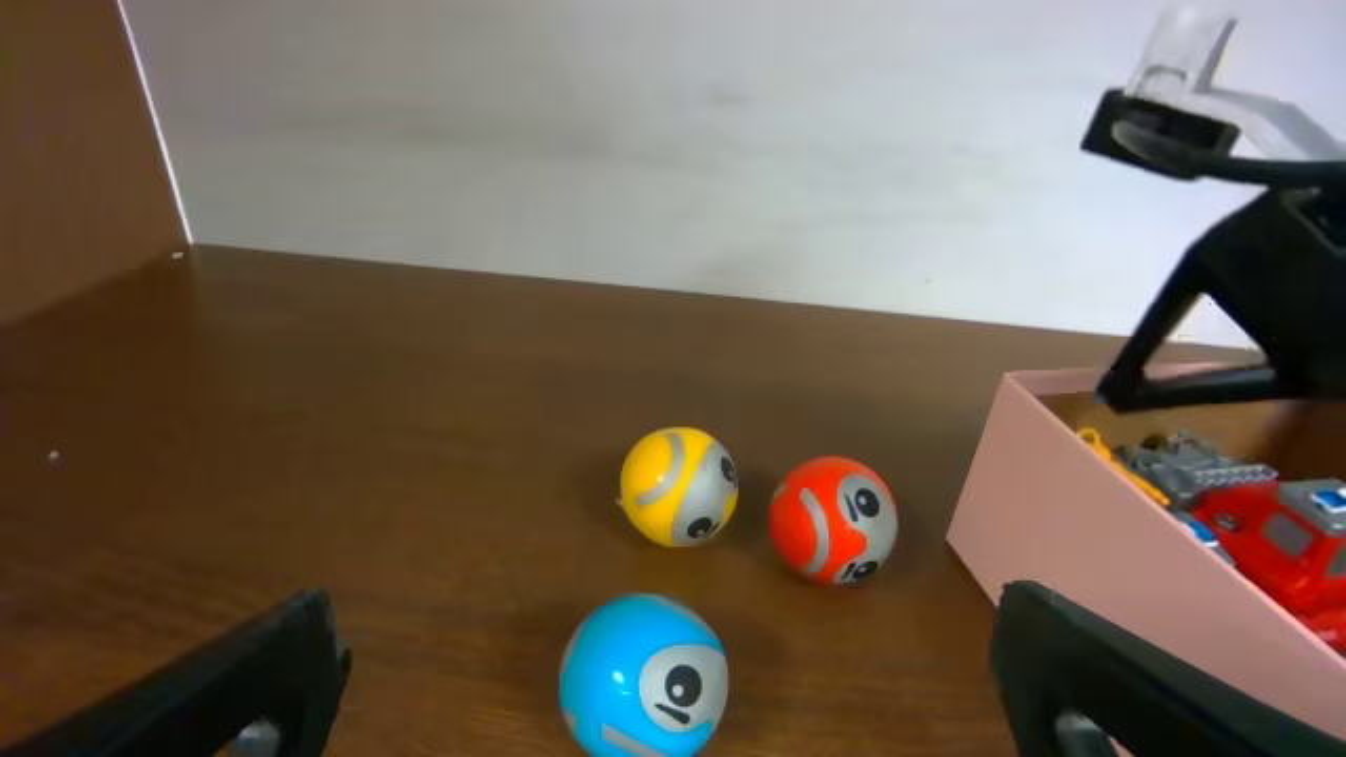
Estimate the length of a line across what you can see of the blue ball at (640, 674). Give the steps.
Real size ≈ 5.7 cm
Endpoints: (560, 674), (728, 674)
Size in the image = 728 - 560 = 168 px
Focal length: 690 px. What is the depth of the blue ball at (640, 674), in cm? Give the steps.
Depth = focal length × real size / size in the image = 690 × 5.7 / 168 = 23.4 cm
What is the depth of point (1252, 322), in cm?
23.7
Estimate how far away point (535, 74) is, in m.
0.57
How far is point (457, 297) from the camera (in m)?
0.60
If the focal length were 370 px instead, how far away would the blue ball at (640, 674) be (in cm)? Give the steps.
Depth = focal length × real size / size in the image = 370 × 5.7 / 168 = 12.6 cm
